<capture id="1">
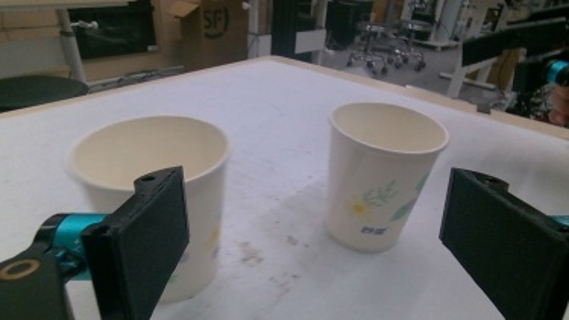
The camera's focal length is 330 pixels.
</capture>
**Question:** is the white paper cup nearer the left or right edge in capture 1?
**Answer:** right

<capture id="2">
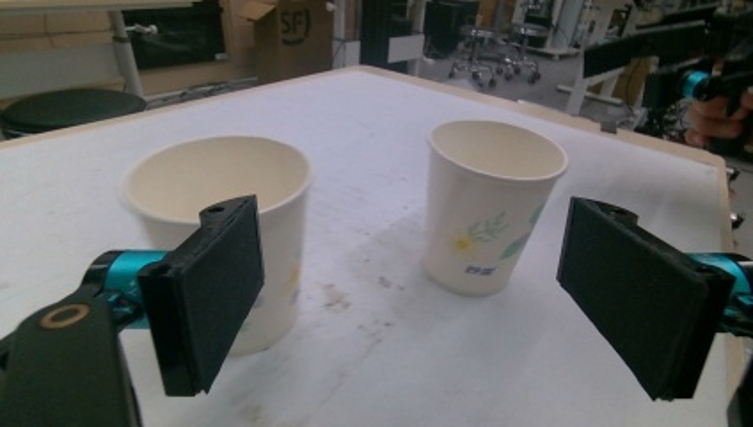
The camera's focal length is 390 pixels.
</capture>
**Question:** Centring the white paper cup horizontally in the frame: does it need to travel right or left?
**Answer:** left

